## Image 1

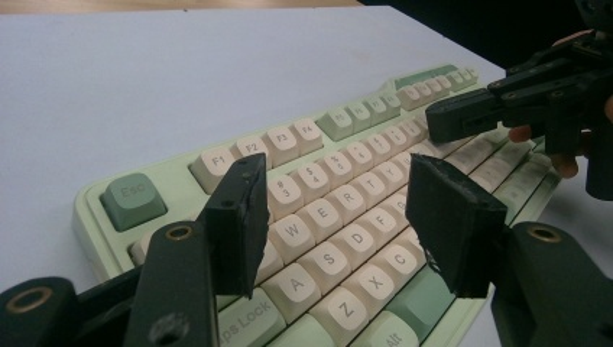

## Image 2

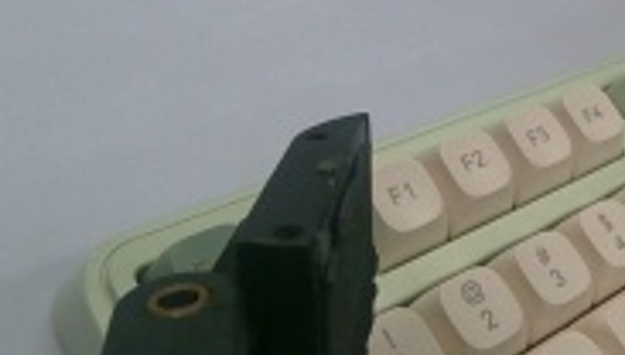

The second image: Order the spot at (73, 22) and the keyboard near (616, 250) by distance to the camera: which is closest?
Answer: the keyboard near (616, 250)
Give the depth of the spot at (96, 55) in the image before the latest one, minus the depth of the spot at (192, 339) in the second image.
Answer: 17.4 cm
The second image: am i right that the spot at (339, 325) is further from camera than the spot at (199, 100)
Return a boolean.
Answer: false
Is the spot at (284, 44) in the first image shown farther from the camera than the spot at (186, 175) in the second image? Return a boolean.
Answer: true
